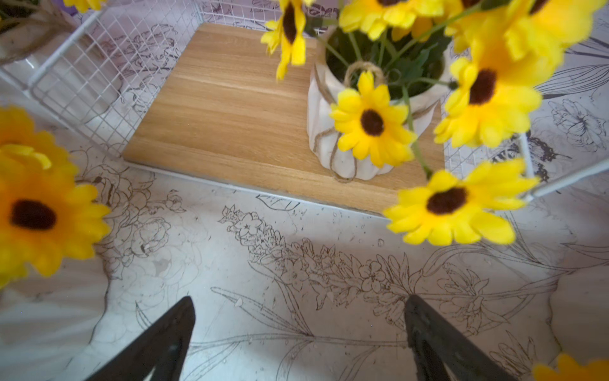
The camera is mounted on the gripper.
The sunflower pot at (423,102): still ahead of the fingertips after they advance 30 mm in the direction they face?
yes
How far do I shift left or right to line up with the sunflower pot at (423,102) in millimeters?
right by 69
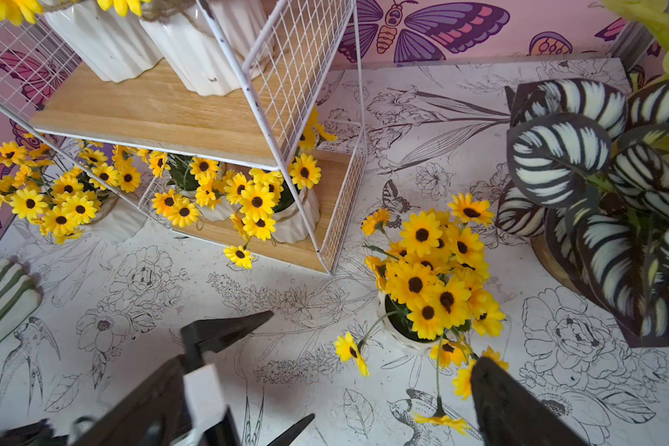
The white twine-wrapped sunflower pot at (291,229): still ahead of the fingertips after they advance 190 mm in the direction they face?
yes
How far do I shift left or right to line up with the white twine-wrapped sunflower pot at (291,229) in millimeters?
left by 51
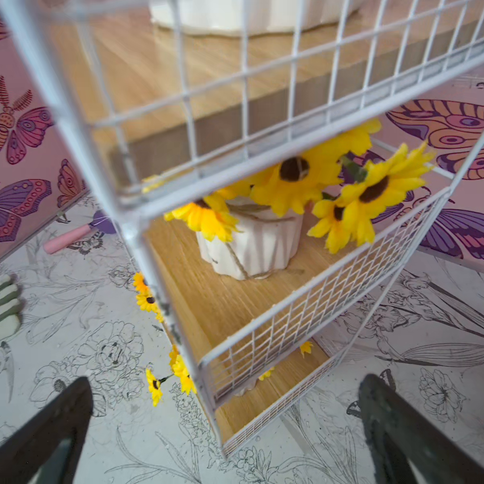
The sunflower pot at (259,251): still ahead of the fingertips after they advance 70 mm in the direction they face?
yes
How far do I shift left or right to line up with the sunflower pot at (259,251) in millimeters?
right by 24
